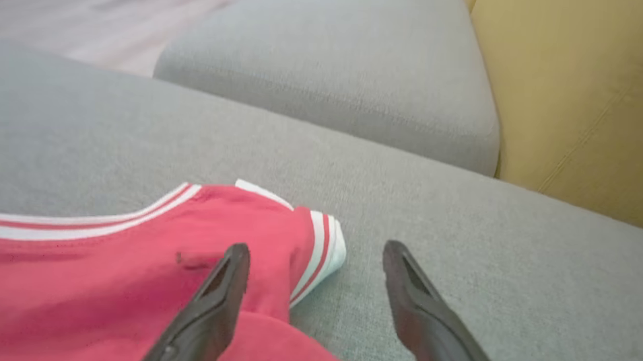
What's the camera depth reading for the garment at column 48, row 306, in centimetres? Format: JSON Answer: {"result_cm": 12.9}
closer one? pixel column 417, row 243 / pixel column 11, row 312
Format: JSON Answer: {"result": "pixel column 11, row 312"}
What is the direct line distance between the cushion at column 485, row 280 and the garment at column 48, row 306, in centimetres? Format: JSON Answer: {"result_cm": 23.5}
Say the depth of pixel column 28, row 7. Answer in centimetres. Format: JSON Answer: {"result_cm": 146.8}
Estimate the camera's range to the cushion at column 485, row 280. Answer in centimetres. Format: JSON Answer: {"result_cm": 20.8}
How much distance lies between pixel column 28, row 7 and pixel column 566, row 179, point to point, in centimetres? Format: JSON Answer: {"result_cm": 205.5}
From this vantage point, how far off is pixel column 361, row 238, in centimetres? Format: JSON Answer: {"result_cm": 21.6}
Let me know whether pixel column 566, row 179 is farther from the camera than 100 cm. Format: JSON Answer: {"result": false}
